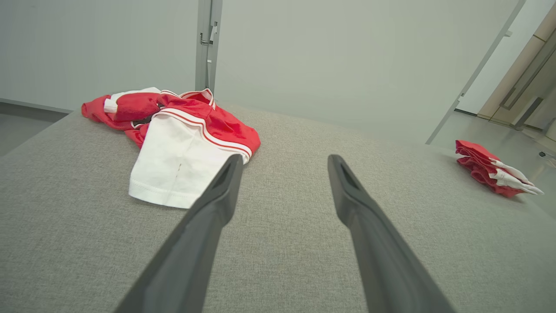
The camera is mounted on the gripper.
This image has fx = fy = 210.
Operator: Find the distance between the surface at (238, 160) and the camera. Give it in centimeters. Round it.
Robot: 10
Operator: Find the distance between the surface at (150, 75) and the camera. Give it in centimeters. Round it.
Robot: 69
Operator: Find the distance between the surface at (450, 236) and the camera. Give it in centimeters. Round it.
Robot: 29
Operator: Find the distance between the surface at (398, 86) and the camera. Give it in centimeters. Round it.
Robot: 77
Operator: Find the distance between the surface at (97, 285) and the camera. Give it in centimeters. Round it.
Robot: 17
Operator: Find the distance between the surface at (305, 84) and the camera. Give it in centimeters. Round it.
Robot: 75
